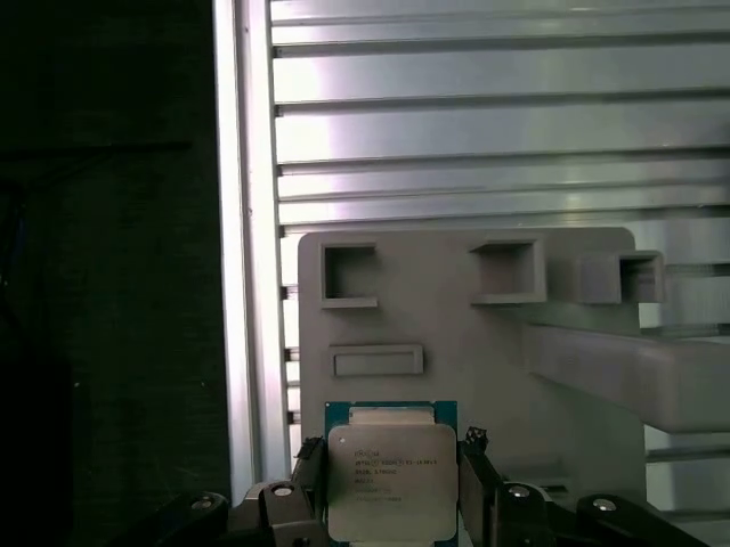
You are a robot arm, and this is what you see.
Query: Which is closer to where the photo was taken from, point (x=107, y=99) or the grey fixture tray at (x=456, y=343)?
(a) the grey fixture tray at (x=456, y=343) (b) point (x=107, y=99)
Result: a
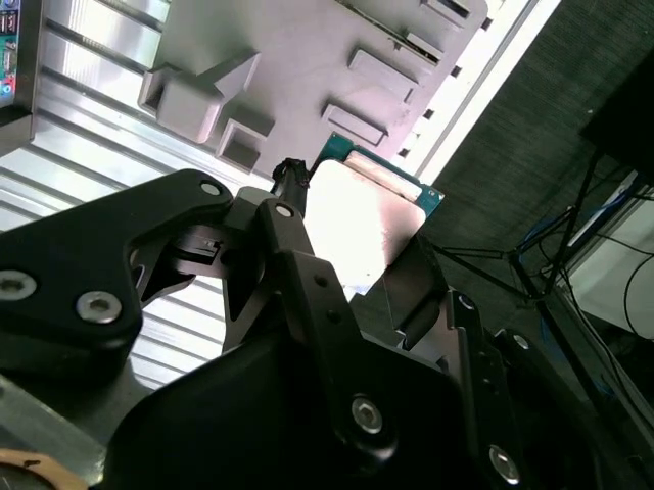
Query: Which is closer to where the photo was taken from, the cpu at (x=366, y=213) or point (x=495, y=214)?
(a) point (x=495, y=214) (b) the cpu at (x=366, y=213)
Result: b
